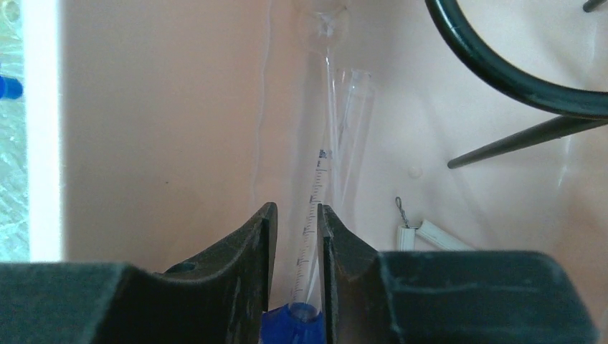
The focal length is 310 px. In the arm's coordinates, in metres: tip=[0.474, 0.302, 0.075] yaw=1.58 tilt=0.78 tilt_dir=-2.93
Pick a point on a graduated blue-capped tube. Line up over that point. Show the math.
Graduated blue-capped tube: pixel (316, 186)
Spot straight below the gripper: (317, 190)
Gap right in the image ≈ 0.000 m
Gap up in the image ≈ 0.003 m
Image right, in the arm's axes = (cos(yaw), sin(yaw)) = (cos(1.58), sin(1.58)) = (-0.009, 1.000)
Image up, in the arm's axes = (-sin(yaw), cos(yaw)) = (-1.000, -0.009)
Move = gap right × image right + gap up × image up = 0.000 × (-0.009, 1.000) + 0.003 × (-1.000, -0.009) = (-0.003, 0.000) m
Target = tip + move = (0.474, 0.302) + (-0.003, 0.000) = (0.471, 0.302) m
Distance to move = √((-0.003)² + 0.000²) = 0.003 m
Lined up to begin with (within 0.02 m)? 0.003 < 0.02, so yes
